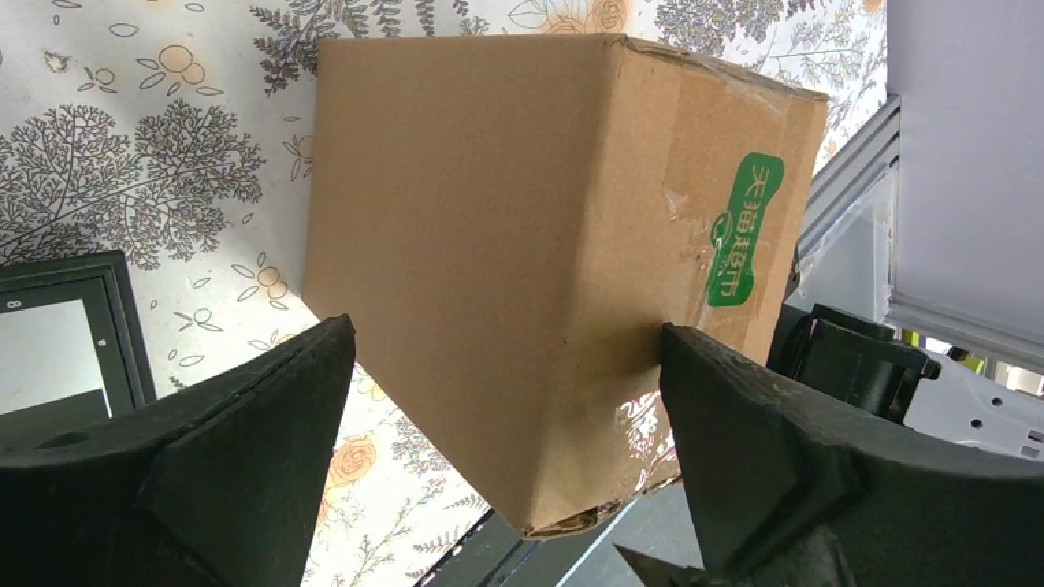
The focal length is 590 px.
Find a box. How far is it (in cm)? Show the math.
Position in the image: (561, 177)
Endpoints: (540, 536), (576, 35)
Span in the image = sqrt((576 - 540)^2 + (536 - 35)^2) = 502 px
Physical span ≈ 11.6 cm
Distance from the camera = focal length * physical span / span in the image = 590 * 11.6 / 502 = 13.6 cm
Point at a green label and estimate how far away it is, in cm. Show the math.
Position in the image: (764, 168)
Endpoints: (719, 305), (761, 153)
Span in the image = sqrt((761 - 719)^2 + (305 - 153)^2) = 158 px
Physical span ≈ 4.2 cm
Distance from the camera = focal length * physical span / span in the image = 590 * 4.2 / 158 = 15.7 cm
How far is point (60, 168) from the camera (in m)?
0.209
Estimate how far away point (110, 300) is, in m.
0.212
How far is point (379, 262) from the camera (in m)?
0.201
